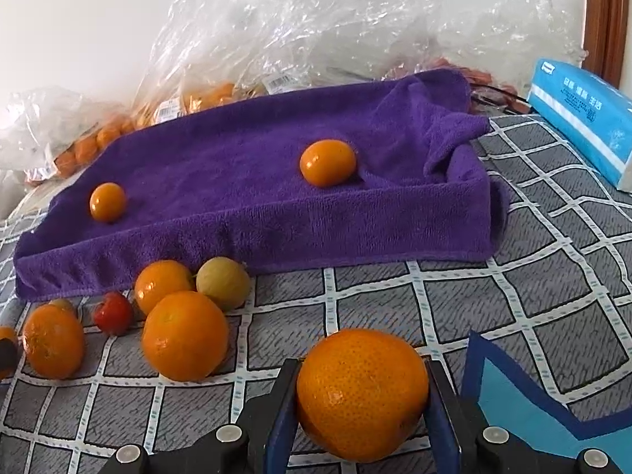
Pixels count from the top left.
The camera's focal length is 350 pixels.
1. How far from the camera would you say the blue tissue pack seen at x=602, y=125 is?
201 mm
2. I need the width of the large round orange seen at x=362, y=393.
38 mm
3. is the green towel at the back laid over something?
the towel is actually purple, not green.
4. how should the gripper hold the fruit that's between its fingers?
grip it gently but securely around the sides so it doesn't bruise or slip.
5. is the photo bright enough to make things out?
yes, it's well lit
